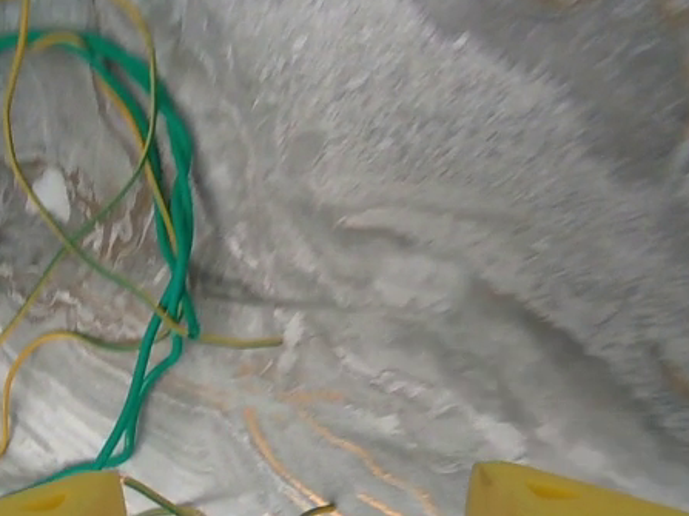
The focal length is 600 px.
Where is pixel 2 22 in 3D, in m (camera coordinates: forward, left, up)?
(0.220, 0.131, 0.091)

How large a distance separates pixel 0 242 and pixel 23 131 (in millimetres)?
41

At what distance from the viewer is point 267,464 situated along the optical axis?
0.166 m

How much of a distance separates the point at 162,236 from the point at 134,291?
0.067ft

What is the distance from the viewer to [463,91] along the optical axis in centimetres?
16.1

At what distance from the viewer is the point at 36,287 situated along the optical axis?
200 mm

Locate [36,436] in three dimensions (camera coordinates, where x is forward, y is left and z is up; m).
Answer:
(0.193, 0.104, -0.061)

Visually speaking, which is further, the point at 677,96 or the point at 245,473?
the point at 245,473

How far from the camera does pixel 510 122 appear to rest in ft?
0.512

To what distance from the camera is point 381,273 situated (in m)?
0.162

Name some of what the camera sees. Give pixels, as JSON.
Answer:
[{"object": "cables", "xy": [104, 205]}]

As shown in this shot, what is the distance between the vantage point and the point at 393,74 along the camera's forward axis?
16.7 centimetres

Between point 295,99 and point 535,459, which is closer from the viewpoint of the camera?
point 535,459

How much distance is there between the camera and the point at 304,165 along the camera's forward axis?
0.567 ft

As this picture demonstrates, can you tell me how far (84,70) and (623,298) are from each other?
0.183 m

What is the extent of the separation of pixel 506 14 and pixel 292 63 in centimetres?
6.0

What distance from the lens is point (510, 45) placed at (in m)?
0.158
